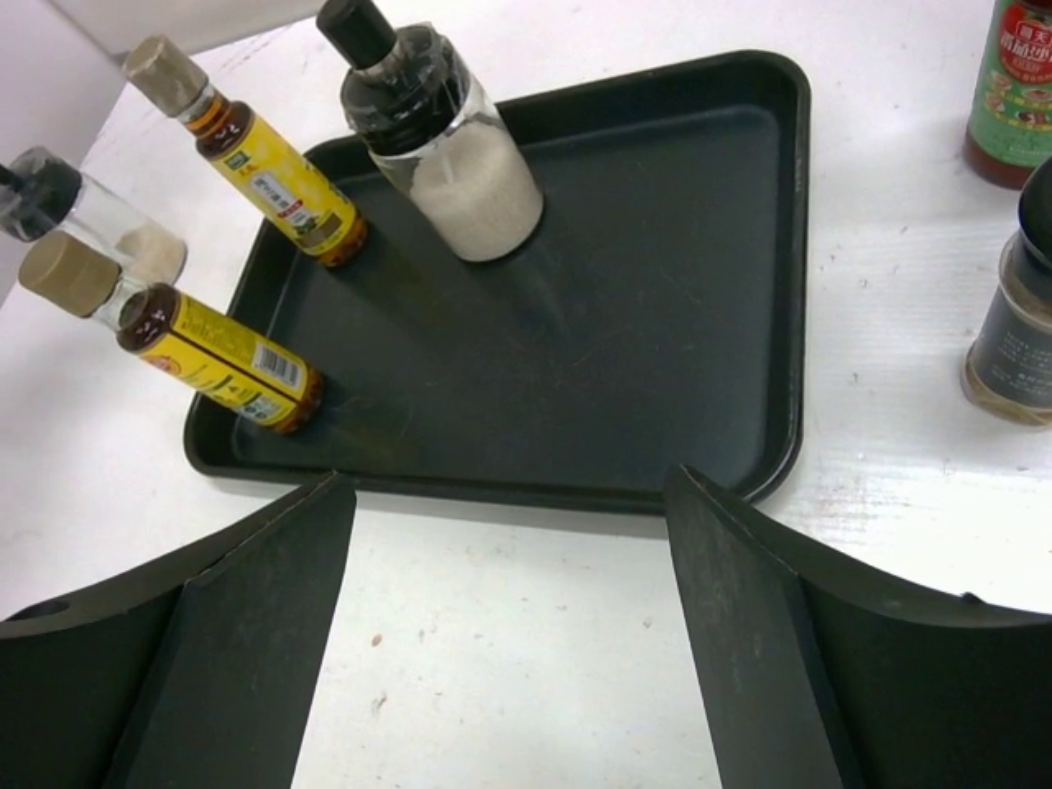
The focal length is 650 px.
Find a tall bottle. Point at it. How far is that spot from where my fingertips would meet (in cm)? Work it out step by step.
Where the fingertips would meet: at (507, 484), depth ≈ 14.9 cm
Tall bottle: at (250, 155), depth ≈ 34.5 cm
Forward = object depth − fingertip depth = 34.5 − 14.9 = 19.6 cm
Right of the fingertips ≈ -14.5 cm
Down from the fingertips ≈ -15.1 cm
Distance = √(forward² + right² + down²) = √(19.6² + (-14.5)² + (-15.1)²) = 28.7 cm
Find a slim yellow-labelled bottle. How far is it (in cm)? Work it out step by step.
Position in the image: (242, 370)
Edge pixels: (153, 364), (190, 298)
Apparent span = √((190 − 153)² + (364 − 298)²) = 76 px
True span ≈ 3.6 cm
Distance from the camera = focal length × true span ÷ apparent span = 650 × 3.6 ÷ 76 = 30.8 cm
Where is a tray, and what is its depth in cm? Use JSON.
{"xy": [627, 349], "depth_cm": 30.9}
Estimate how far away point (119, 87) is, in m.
0.769
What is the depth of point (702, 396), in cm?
28.4
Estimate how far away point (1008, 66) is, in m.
0.226
